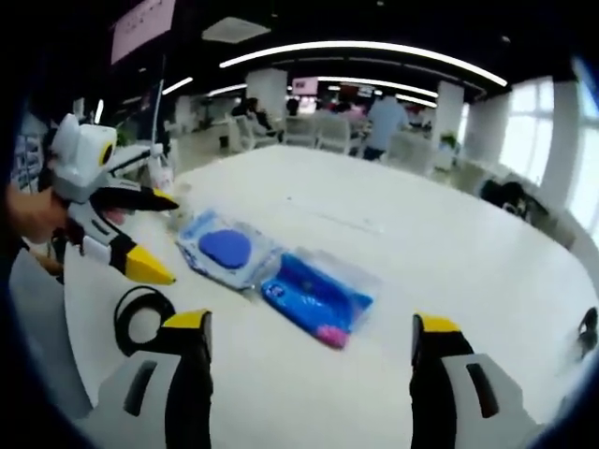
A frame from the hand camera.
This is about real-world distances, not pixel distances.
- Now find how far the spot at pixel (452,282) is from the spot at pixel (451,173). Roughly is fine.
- 4816mm
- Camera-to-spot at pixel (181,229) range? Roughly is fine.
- 359mm
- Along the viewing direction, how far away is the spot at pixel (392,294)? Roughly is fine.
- 264mm
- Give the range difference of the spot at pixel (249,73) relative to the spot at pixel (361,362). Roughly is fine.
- 3819mm
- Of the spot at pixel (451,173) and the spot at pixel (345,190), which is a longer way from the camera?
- The spot at pixel (451,173)
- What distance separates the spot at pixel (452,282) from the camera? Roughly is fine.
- 278mm
